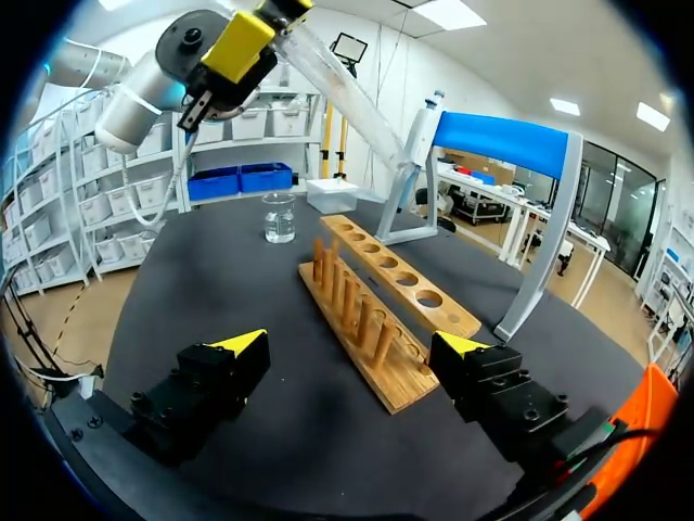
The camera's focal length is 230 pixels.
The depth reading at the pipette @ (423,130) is 12.5 inches.
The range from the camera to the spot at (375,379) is 7.0 inches.
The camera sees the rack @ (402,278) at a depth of 8.0 inches.
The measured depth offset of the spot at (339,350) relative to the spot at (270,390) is 2.0 inches.
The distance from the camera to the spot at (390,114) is 96.4 inches.
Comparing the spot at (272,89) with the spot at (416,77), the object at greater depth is the spot at (416,77).
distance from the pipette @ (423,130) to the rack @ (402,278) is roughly 10.1 inches
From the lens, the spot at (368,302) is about 7.3 inches away.
